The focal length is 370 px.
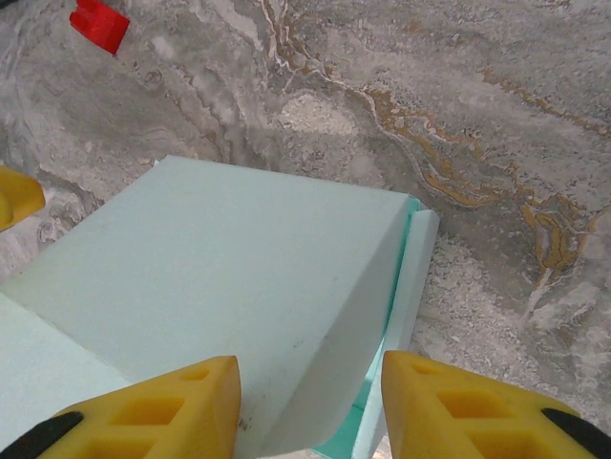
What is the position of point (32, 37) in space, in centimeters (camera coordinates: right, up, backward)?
(-30.0, 21.0, -40.5)

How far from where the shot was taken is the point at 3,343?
0.14m

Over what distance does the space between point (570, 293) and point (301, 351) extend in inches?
4.48

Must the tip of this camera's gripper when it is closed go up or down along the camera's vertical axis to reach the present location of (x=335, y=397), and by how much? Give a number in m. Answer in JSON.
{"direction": "down", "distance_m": 0.019}

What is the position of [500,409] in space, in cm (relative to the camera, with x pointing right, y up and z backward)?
(3.4, -3.2, -6.6)

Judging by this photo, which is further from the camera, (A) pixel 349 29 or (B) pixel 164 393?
(A) pixel 349 29

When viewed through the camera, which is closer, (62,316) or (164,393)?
(164,393)

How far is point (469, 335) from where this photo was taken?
0.535 ft

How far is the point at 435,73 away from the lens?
0.592ft

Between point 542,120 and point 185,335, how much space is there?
0.16 meters

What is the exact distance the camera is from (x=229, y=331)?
4.55 inches

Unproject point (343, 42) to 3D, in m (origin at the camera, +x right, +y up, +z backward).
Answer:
(0.020, 0.105, -0.208)

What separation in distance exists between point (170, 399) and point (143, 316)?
64mm

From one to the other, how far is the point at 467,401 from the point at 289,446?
0.171ft

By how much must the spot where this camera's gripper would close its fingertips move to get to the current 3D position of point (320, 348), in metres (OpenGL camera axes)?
(0.003, 0.002, -0.013)

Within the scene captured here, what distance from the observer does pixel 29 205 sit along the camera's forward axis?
0.19 meters

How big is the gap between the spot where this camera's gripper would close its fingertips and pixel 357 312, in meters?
0.03

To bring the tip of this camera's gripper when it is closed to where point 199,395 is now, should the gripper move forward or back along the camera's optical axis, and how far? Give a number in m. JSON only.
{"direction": "back", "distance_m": 0.023}

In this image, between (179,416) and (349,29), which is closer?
(179,416)

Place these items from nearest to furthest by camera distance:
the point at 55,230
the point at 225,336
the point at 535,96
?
the point at 225,336
the point at 535,96
the point at 55,230

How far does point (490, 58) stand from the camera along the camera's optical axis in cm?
16.9

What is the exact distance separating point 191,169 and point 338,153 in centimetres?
7.9

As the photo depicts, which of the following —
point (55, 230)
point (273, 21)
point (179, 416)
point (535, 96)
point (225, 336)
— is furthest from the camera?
point (55, 230)

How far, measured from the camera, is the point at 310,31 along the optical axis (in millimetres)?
220

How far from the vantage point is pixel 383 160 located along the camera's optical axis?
19.0cm

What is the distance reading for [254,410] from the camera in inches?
3.75

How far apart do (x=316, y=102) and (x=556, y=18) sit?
117 millimetres
